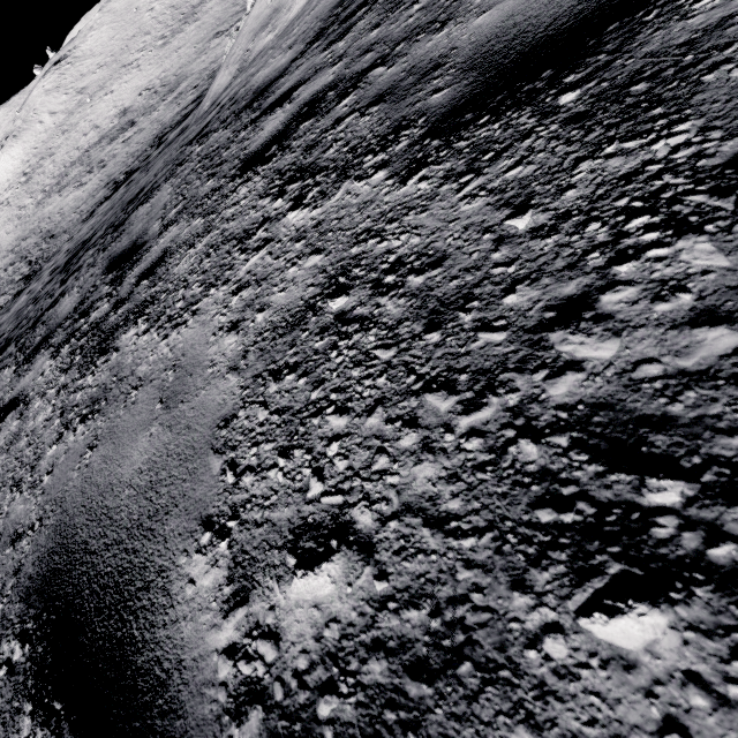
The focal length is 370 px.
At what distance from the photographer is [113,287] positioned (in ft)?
12.1

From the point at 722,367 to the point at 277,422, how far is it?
3.41 ft

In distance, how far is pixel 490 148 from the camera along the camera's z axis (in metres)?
1.23

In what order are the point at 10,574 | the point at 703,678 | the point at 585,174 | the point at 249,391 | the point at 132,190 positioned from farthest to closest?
the point at 132,190 > the point at 10,574 > the point at 249,391 > the point at 585,174 > the point at 703,678

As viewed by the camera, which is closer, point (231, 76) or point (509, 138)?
point (509, 138)

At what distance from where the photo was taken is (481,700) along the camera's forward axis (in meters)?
0.54

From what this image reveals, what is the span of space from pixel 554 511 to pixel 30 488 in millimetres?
2814

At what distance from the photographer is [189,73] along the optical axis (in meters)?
32.6

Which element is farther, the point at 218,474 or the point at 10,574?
the point at 10,574

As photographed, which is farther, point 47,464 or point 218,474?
point 47,464

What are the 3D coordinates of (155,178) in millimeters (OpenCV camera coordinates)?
(-3827, -3414, 6602)

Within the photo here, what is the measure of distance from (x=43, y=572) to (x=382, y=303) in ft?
5.89

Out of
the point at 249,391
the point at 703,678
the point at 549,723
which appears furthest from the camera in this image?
the point at 249,391

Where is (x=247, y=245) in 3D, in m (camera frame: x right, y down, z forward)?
(-0.69, -0.71, 2.10)

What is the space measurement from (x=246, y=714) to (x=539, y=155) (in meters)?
1.55

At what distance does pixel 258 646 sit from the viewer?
2.62 ft

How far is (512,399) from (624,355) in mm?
211

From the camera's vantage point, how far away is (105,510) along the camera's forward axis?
59.4 inches

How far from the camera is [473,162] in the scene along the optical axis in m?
1.24

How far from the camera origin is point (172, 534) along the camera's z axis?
117 centimetres

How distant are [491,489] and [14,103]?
10490cm

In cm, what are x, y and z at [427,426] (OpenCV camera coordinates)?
(13, 13, 84)

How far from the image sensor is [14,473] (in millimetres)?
2514
